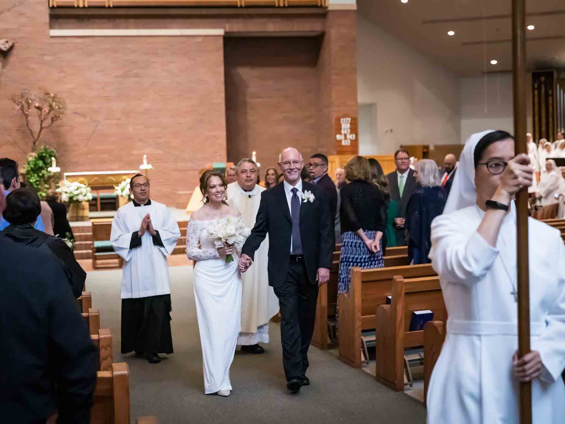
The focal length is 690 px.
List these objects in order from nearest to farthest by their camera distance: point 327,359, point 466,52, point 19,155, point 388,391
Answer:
1. point 388,391
2. point 327,359
3. point 19,155
4. point 466,52

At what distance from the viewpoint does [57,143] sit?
1826 cm

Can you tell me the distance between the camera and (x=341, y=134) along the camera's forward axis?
18.6 metres

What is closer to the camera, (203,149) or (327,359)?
(327,359)

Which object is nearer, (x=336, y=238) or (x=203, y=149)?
(x=336, y=238)

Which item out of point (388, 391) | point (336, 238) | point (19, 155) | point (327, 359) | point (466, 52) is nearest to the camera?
point (388, 391)

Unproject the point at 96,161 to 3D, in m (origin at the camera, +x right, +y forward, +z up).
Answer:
(-5.01, 18.63, 1.36)

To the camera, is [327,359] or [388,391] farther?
[327,359]

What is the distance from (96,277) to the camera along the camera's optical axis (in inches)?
462

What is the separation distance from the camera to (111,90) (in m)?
18.7

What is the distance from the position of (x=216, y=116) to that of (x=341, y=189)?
12783 millimetres

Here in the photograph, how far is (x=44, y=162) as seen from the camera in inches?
665

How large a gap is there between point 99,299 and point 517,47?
857cm

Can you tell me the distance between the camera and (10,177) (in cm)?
531

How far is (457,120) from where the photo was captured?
2402 centimetres

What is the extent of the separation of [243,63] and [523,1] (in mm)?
18790

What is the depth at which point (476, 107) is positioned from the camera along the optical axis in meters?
24.0

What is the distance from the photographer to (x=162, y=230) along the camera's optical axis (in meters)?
6.73

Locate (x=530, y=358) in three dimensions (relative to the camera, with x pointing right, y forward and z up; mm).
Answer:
(773, 2140, -457)

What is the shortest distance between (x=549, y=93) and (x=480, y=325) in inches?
898

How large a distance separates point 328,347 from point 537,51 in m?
18.0

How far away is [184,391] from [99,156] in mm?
13991

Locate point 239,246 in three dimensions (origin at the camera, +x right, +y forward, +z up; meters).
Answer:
(-0.36, 5.69, -0.28)
